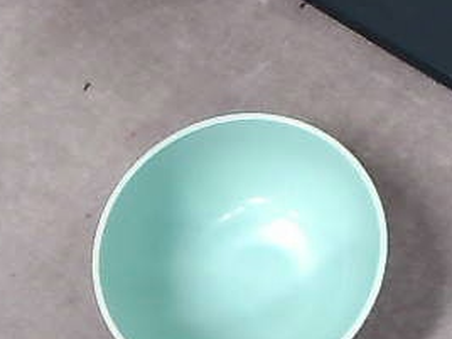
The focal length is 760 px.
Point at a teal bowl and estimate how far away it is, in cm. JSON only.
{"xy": [240, 250], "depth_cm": 35.7}
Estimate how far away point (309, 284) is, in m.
0.342
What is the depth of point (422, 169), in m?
0.352
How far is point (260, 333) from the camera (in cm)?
34.1
